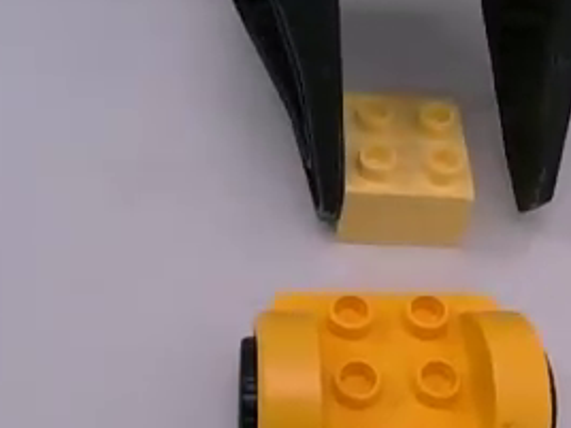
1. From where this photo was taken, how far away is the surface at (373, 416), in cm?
approximately 15.9 cm
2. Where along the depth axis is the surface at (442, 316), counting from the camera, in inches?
approximately 6.8 in
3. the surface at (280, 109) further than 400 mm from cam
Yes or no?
no
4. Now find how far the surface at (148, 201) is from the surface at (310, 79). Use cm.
approximately 5.6 cm
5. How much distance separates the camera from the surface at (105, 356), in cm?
approximately 18.9 cm
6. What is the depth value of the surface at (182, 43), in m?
approximately 0.263 m
